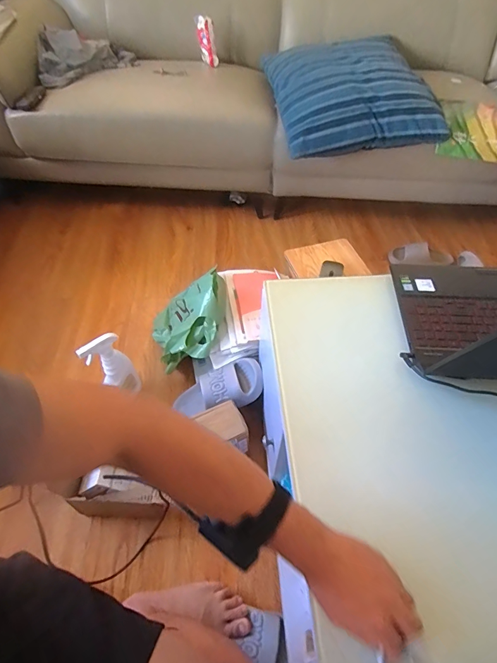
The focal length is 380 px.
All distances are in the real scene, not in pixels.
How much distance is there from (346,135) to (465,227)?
0.60 meters

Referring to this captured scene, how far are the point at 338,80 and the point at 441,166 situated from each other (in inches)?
16.39

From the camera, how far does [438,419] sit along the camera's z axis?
0.65 meters

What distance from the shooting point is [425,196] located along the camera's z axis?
134.9cm

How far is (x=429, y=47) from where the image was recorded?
146.5 centimetres

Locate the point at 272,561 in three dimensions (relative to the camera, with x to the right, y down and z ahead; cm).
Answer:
(4.9, 46.7, 76.5)

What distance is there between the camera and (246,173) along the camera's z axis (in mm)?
1379

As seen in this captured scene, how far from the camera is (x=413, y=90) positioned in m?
1.06

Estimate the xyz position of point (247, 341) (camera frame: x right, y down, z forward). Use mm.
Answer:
(-2, 25, 912)

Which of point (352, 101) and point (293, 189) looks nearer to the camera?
point (352, 101)

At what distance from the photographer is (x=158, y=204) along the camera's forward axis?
1469 mm

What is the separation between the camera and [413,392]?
0.68 m

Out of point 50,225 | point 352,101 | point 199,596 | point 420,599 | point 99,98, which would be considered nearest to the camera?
point 420,599

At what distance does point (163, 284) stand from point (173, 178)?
1.416ft

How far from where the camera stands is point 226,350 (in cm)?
93.4

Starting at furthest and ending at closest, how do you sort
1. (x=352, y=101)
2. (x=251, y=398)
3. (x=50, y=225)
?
(x=50, y=225) > (x=352, y=101) > (x=251, y=398)

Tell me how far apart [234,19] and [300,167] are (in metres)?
0.64

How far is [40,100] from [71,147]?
148 mm

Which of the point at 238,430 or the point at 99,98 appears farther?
the point at 99,98

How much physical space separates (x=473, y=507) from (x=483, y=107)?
47.10 inches

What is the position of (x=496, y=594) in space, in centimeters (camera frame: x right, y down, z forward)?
(32.9, 34.9, 50.1)

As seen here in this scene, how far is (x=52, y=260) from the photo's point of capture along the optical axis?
4.330 ft

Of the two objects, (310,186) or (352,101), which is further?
(310,186)
